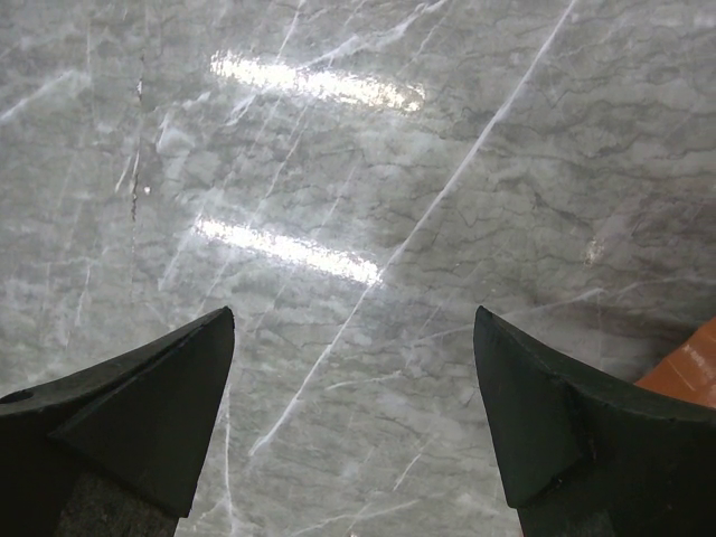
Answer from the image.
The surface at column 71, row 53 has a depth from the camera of 9.7 in.
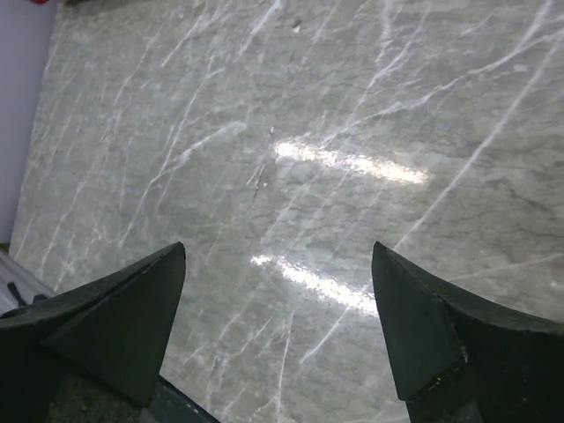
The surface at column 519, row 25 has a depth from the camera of 9.8 in.
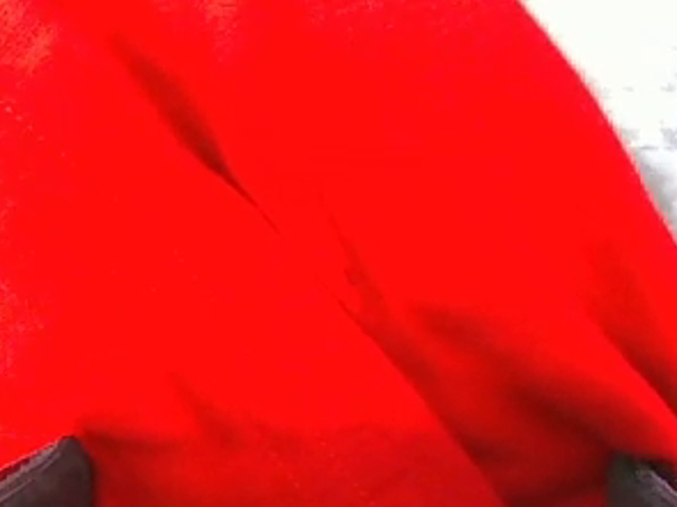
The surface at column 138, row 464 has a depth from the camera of 5.8 in.
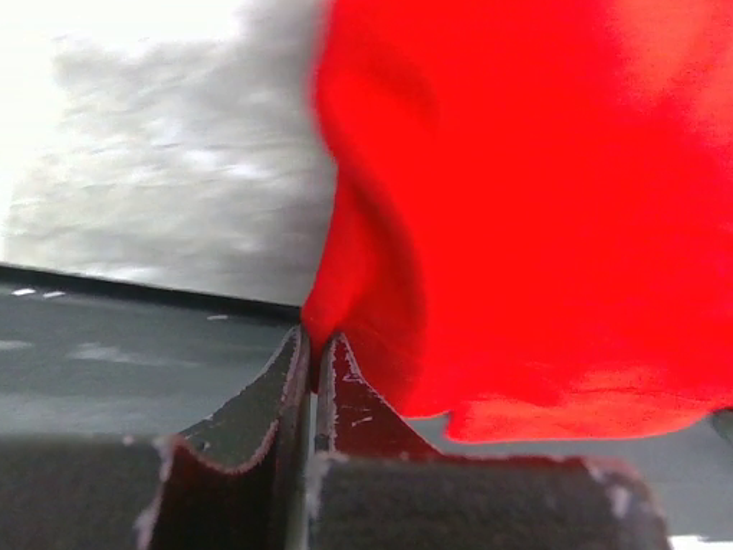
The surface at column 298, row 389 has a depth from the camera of 4.0 in.
